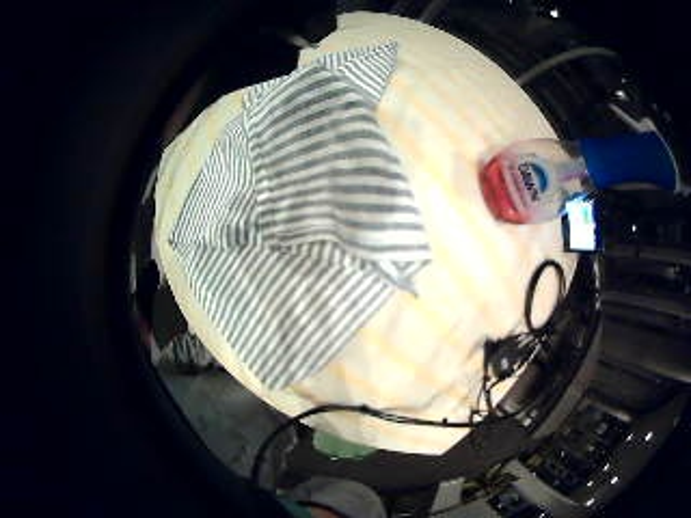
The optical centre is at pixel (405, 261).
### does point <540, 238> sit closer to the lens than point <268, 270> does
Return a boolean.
False

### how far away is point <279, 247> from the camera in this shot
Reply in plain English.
149 mm from the camera.

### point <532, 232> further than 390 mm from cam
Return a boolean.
False

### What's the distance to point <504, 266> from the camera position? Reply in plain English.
The camera is 238 mm from point <504, 266>.

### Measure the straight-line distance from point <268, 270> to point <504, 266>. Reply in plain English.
roughly 301 mm

